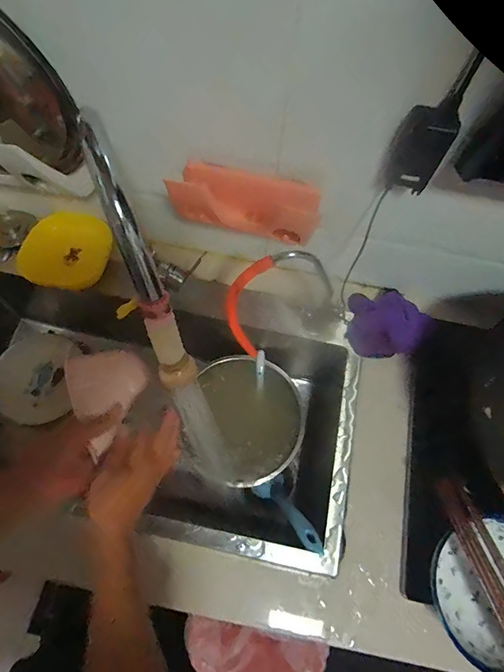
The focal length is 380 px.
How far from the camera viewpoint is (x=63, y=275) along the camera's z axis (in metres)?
0.651

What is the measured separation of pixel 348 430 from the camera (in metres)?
0.590

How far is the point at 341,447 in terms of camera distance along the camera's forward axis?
58.0 centimetres

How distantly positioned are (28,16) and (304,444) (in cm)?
73.8

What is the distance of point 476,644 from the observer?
0.461 m

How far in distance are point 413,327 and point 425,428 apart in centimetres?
16.2

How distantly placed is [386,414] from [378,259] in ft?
0.865

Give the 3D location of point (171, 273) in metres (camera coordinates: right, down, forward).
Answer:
(-0.125, -0.097, 0.586)

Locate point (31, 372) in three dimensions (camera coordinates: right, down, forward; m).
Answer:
(-0.474, 0.078, 0.817)

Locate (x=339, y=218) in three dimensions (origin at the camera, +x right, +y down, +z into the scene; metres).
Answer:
(0.126, -0.170, 0.545)

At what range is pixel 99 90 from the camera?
19.04 inches

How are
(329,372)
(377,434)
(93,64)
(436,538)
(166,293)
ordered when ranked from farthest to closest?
(329,372) > (377,434) > (436,538) > (93,64) > (166,293)

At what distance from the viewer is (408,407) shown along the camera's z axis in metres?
0.612

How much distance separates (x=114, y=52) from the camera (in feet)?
1.451

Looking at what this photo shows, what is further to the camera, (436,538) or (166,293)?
(436,538)

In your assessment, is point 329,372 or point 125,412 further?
point 329,372

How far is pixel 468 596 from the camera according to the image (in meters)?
0.493

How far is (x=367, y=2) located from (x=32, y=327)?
80.1cm

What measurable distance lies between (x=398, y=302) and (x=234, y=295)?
29.1 cm

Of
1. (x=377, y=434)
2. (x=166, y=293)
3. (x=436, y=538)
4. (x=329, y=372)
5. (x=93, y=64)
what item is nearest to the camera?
(x=166, y=293)

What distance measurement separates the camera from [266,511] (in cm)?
69.8

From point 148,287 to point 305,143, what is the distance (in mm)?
275

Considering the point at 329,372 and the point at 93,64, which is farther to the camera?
the point at 329,372
